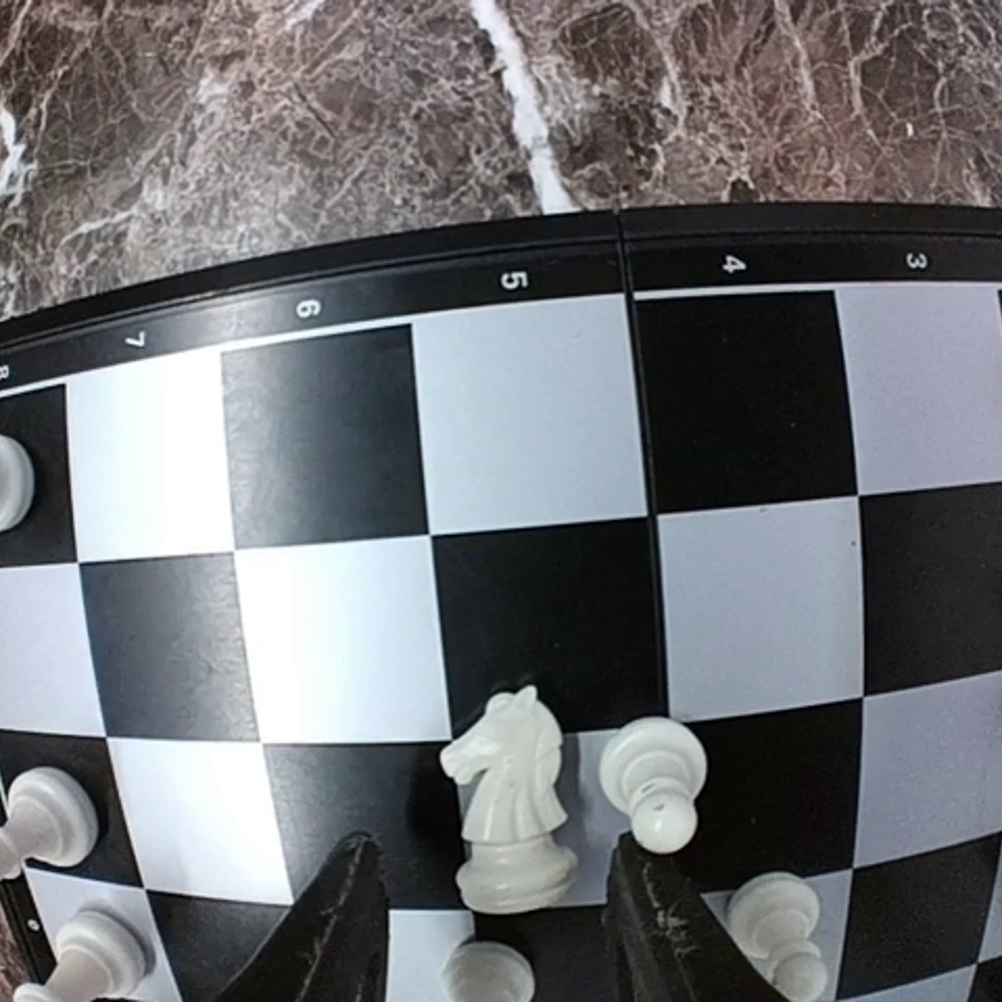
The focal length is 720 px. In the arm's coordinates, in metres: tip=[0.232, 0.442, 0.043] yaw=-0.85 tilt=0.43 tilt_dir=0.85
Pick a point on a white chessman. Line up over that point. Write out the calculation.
White chessman: pixel (516, 871)
Where the gripper would land: (497, 866)
Error right in the image ≈ 0.003 m
Error up in the image ≈ 0.002 m
Image right, in the arm's axes = (cos(yaw), sin(yaw)) = (cos(-0.85), sin(-0.85)) = (0.660, -0.751)
Image up, in the arm's axes = (-sin(yaw), cos(yaw)) = (0.751, 0.660)
Move = error right × image right + error up × image up = 0.003 × (0.660, -0.751) + 0.002 × (0.751, 0.660) = (0.003, -0.001) m
Target = tip + move = (0.232, 0.442) + (0.003, -0.001) = (0.235, 0.441) m
Length of the move = √(0.003² + (-0.001)²) = 0.003 m
Lined up already (within 0.02 m)? 0.003 < 0.02, so yes
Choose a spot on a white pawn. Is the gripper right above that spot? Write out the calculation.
White pawn: pixel (775, 909)
Where the gripper would land: (497, 866)
Error right in the image ≈ 0.043 m
Error up in the image ≈ -0.013 m
Image right, in the arm's axes = (cos(yaw), sin(yaw)) = (cos(-0.85), sin(-0.85)) = (0.660, -0.751)
Image up, in the arm's axes = (-sin(yaw), cos(yaw)) = (0.751, 0.660)
Move = error right × image right + error up × image up = 0.043 × (0.660, -0.751) + (-0.013) × (0.751, 0.660) = (0.019, -0.041) m
Target = tip + move = (0.232, 0.442) + (0.019, -0.041) = (0.251, 0.401) m
Length of the move = √(0.019² + (-0.041)²) = 0.045 m
Lined up (within 0.02 m)? 0.045 ≥ 0.02, so no
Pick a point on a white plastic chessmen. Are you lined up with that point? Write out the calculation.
White plastic chessmen: pixel (51, 825)
Where the gripper would land: (497, 866)
Error right in the image ≈ -0.080 m
Error up in the image ≈ -0.005 m (measured in the arm's xy plane; from this camera angle, the point appears above the landing spot)
Image right, in the arm's axes = (cos(yaw), sin(yaw)) = (cos(-0.85), sin(-0.85)) = (0.660, -0.751)
Image up, in the arm's axes = (-sin(yaw), cos(yaw)) = (0.751, 0.660)
Move = error right × image right + error up × image up = -0.080 × (0.660, -0.751) + (-0.005) × (0.751, 0.660) = (-0.057, 0.057) m
Target = tip + move = (0.232, 0.442) + (-0.057, 0.057) = (0.175, 0.499) m
Length of the move = √((-0.057)² + 0.057²) = 0.081 m
Lined up (within 0.02 m)? 0.081 ≥ 0.02, so no
